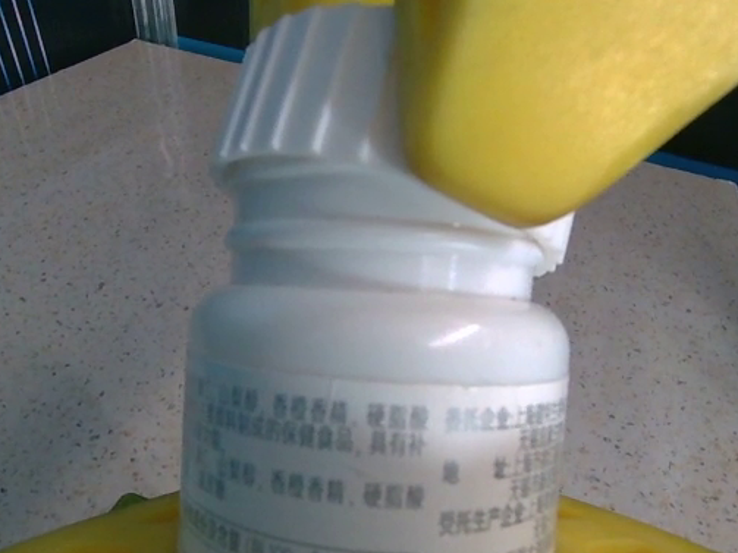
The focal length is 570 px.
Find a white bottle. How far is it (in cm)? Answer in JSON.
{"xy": [376, 385], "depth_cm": 4.7}
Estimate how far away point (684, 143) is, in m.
0.588
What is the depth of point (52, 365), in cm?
32.0
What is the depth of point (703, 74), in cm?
4.3
